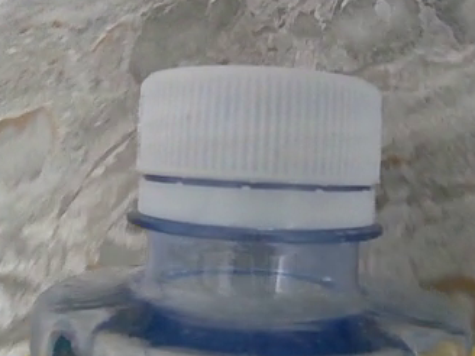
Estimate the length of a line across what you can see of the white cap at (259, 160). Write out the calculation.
Actual size ≈ 2.1 cm
Edges: (259, 67), (259, 227)
Apparent size = 227 − 67 = 160 px
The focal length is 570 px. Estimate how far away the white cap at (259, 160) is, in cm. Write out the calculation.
Depth = focal length × actual size ÷ apparent size = 570 × 2.1 ÷ 160 = 7.5 cm
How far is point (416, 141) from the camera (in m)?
0.109
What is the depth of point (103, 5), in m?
0.134
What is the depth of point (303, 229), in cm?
7.4
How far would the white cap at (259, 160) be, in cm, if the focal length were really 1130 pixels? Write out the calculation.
Depth = focal length × actual size ÷ apparent size = 1130 × 2.1 ÷ 160 = 14.8 cm
